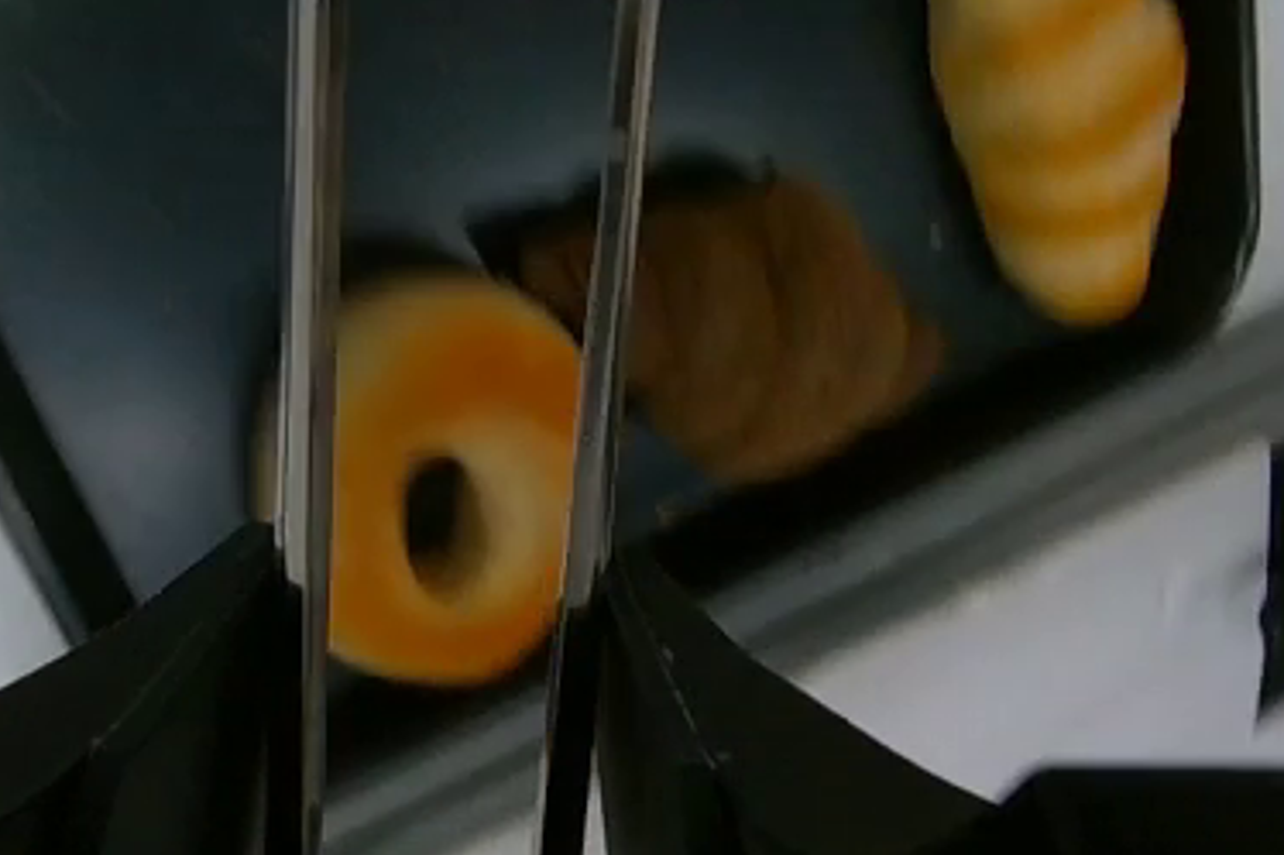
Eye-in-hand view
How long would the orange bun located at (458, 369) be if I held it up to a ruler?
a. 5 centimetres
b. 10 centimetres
b
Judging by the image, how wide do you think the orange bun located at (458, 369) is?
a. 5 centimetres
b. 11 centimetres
a
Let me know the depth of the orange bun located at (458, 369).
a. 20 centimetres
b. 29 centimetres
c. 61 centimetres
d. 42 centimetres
b
